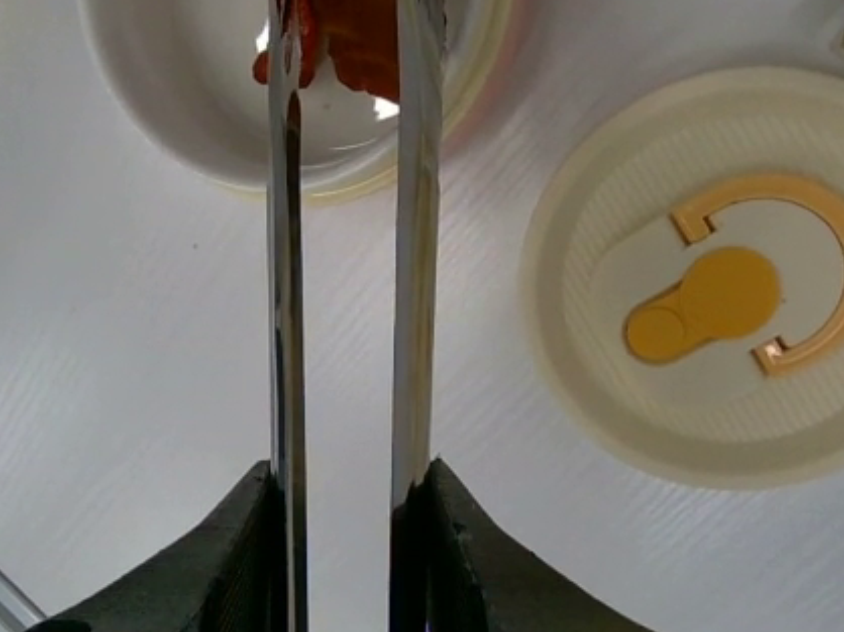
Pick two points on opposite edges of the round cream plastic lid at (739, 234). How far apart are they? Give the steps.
Real span ≈ 11.3 cm
Edges: (691, 79), (815, 476)
Apparent span = √((815 − 691)² + (476 − 79)²) = 416 px
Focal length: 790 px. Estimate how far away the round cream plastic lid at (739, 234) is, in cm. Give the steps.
Depth = focal length × real span ÷ apparent span = 790 × 11.3 ÷ 416 = 21.5 cm
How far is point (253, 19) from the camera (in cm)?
23.5
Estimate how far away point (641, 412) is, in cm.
23.1
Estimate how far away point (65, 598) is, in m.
0.344
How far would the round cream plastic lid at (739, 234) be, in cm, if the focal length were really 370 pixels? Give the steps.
Depth = focal length × real span ÷ apparent span = 370 × 11.3 ÷ 416 = 10.1 cm
